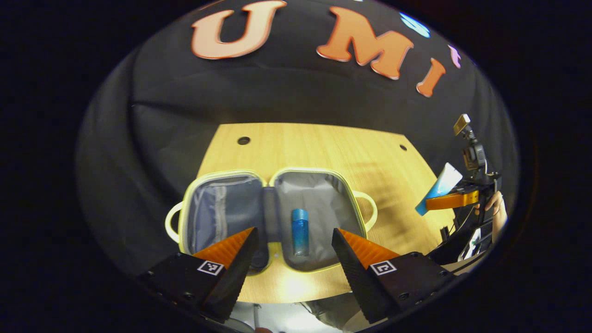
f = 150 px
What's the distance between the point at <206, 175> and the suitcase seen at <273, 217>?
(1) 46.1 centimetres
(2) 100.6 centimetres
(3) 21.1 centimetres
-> 3
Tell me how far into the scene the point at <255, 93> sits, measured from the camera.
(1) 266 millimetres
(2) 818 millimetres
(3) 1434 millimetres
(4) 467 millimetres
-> 4
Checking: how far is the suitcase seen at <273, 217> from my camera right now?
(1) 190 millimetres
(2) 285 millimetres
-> 2
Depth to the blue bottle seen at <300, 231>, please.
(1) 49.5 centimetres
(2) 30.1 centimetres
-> 2
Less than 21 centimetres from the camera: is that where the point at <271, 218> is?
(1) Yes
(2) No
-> 2
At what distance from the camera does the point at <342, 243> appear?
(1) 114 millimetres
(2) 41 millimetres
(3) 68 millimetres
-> 1
